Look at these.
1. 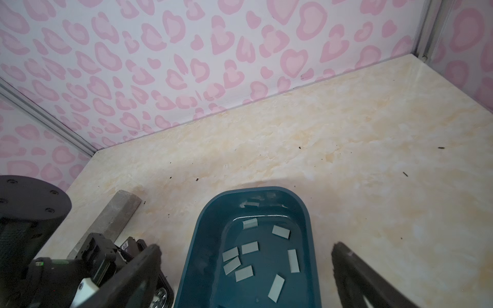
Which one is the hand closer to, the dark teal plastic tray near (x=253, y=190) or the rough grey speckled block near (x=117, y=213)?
The dark teal plastic tray.

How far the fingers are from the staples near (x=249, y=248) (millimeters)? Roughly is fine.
Approximately 194mm.

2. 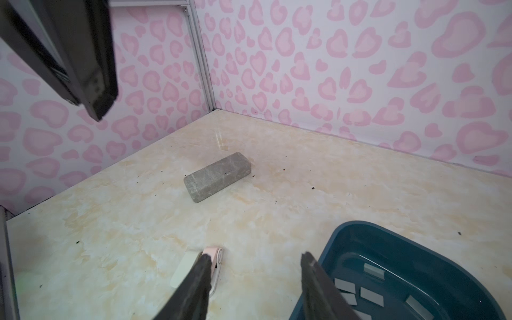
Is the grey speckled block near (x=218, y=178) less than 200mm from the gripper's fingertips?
No.

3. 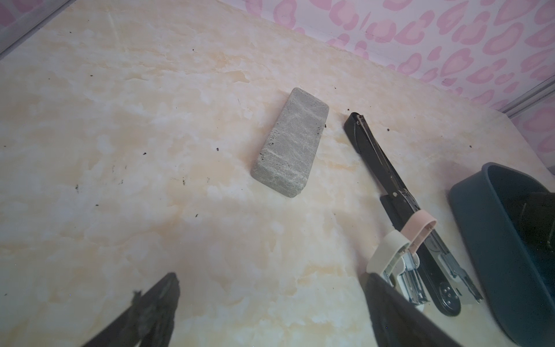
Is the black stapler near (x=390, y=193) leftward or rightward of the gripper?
Right.

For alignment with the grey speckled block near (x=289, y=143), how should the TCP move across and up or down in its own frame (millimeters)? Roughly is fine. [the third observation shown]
28mm right, then 8mm up.

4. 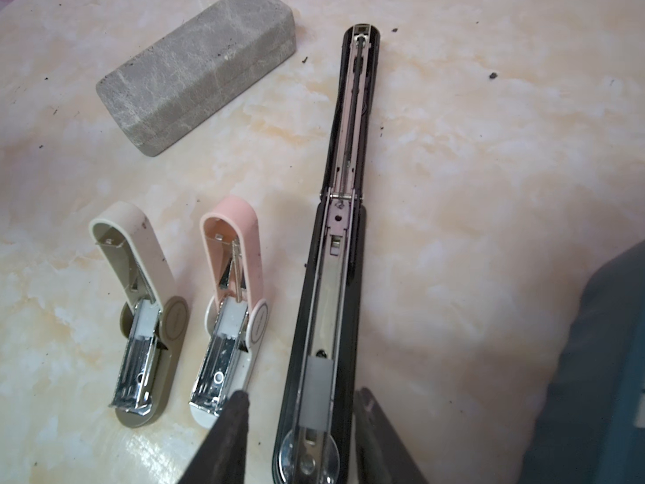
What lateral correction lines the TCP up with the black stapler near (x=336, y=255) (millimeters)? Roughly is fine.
22mm right.

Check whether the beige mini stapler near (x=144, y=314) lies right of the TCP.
No.

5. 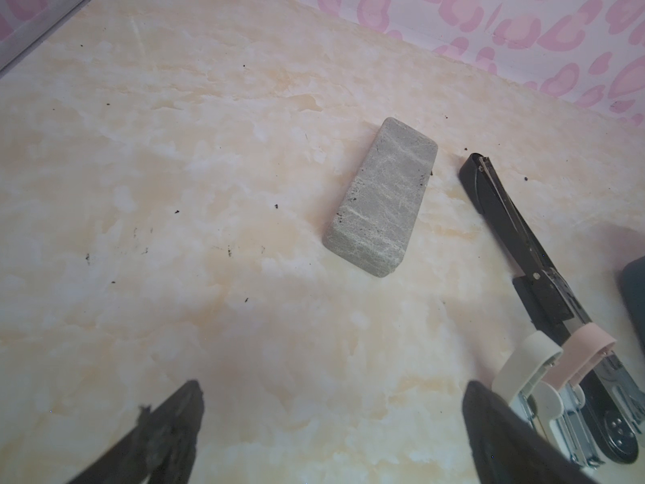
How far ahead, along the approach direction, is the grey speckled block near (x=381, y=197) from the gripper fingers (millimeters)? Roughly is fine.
Approximately 168mm.

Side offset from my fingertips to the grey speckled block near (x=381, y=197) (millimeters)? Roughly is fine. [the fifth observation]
48mm right.

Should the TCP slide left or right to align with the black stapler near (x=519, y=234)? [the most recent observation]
Right.

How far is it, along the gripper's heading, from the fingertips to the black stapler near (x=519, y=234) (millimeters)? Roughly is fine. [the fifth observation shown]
Approximately 184mm.

